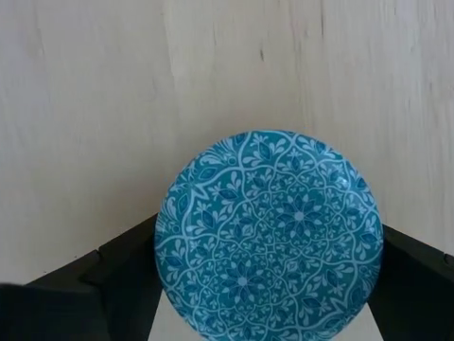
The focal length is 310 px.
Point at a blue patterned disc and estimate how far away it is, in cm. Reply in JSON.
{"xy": [269, 236], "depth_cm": 8.1}
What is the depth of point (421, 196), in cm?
12.0
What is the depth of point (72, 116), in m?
0.116
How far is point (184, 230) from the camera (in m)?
0.081
